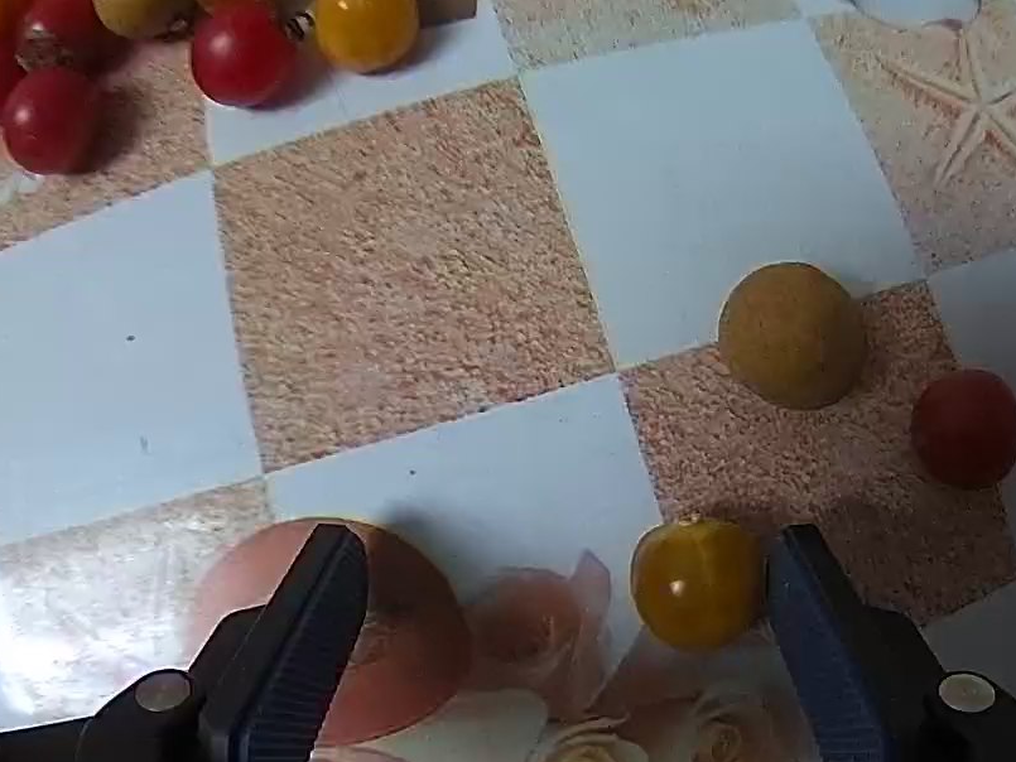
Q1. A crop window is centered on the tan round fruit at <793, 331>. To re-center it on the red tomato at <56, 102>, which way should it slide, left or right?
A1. left

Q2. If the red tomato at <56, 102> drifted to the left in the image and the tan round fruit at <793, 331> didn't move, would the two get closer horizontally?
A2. no

